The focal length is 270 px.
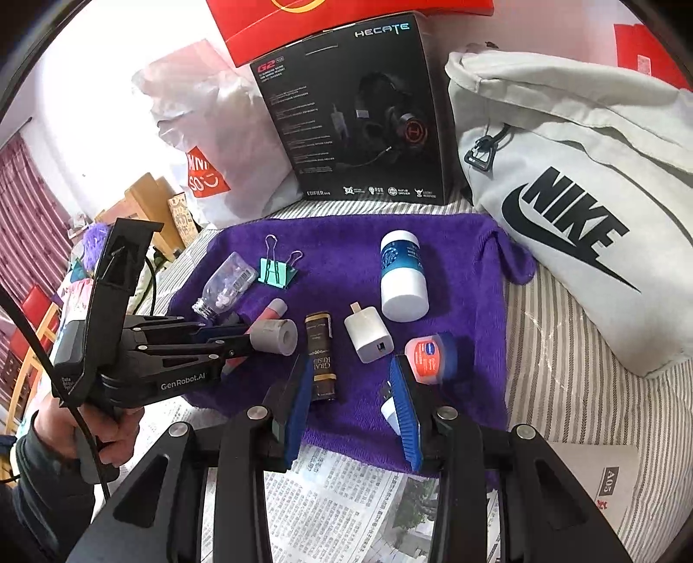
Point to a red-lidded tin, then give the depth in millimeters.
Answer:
(429,357), 164 millimeters

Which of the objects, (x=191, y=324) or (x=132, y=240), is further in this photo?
(x=191, y=324)

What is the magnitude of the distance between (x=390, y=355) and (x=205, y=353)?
13.6 centimetres

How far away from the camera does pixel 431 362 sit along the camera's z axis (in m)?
0.162

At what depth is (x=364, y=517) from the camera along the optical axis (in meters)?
0.126

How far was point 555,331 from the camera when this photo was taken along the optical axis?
0.551 feet

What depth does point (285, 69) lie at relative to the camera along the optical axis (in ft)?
0.719

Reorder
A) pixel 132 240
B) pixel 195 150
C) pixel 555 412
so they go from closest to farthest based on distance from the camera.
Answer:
pixel 132 240
pixel 555 412
pixel 195 150

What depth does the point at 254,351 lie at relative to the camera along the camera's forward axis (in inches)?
8.52

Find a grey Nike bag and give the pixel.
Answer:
[584,208]

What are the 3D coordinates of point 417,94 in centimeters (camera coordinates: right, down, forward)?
(6.5, -19.9, 20.4)

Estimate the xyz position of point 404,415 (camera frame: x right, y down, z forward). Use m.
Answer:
(0.019, 0.044, 0.088)

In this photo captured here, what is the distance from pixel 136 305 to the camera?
0.809 meters

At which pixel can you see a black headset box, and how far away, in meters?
[359, 117], 0.250 meters

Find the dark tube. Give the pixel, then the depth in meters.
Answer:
[320,351], 0.201 meters

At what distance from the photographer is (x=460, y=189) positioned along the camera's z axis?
31.4cm

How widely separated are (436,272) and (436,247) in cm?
2.5

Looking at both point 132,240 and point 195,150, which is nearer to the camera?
point 132,240

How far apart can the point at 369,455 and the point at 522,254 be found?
0.693 feet

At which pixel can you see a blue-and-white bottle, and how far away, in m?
[403, 277], 0.194 m

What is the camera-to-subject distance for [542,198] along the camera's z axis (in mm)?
161

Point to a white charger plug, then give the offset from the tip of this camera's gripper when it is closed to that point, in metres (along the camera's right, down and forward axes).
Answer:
[368, 333], offset (0.010, -0.010, 0.052)
